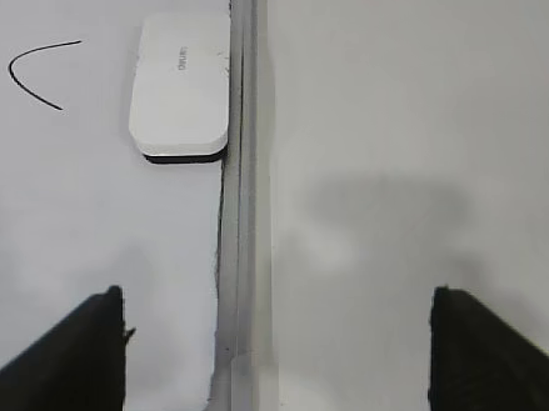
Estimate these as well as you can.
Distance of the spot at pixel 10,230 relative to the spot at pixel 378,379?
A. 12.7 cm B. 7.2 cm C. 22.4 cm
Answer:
C
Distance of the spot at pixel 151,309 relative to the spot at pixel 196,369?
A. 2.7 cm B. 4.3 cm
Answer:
B
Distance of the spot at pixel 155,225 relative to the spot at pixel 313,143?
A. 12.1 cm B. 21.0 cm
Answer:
A
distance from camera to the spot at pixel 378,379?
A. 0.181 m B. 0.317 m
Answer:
B
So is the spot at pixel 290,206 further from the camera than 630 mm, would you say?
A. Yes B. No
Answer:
B
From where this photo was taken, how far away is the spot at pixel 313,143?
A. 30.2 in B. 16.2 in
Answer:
B
